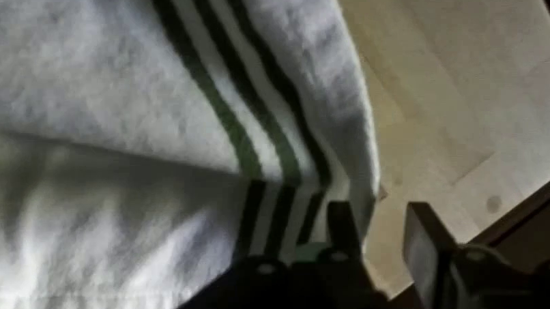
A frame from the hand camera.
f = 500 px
depth of pixel (318, 143) (centimetres) ... 17.0
pixel (334, 82) camera depth (centimetres) ... 16.1
viewer distance to the tea towel at (111, 127) (centimetres) ... 13.8
sensor-to-pixel (499, 31) distance (centimetres) ... 19.8
pixel (160, 36) camera range (centimetres) ... 14.8
pixel (84, 207) z distance from camera (centimetres) ... 17.4
sensor-to-pixel (482, 170) distance (centimetres) ... 21.4
